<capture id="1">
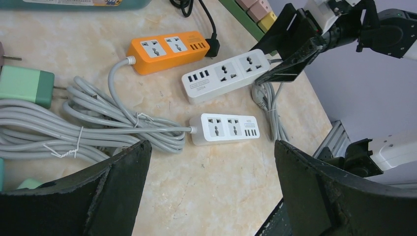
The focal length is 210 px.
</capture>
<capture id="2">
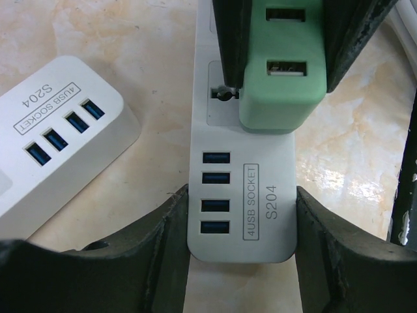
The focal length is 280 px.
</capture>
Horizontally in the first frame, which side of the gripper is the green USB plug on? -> left
